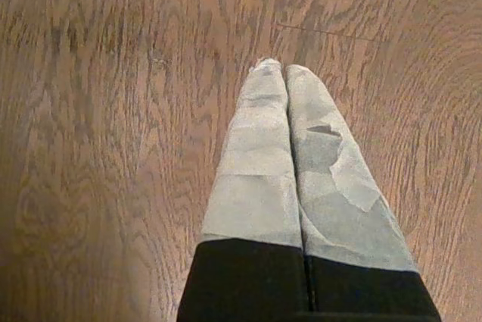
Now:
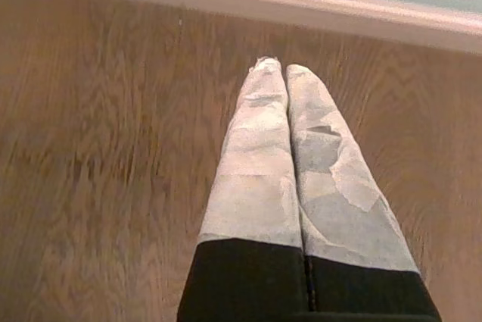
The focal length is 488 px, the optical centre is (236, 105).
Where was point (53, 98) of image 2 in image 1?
out of view
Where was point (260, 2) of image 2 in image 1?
out of view
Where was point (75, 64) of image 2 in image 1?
out of view
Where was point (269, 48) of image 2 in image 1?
out of view
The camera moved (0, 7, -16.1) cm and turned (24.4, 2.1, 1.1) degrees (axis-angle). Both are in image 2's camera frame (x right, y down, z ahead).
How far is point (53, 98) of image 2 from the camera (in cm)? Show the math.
Match in image 1: out of view, so can't triangulate
Depth by eye ≈ 70.7 cm
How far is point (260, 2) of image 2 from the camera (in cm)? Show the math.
Match in image 1: out of view, so can't triangulate
Depth by eye ≈ 73.3 cm
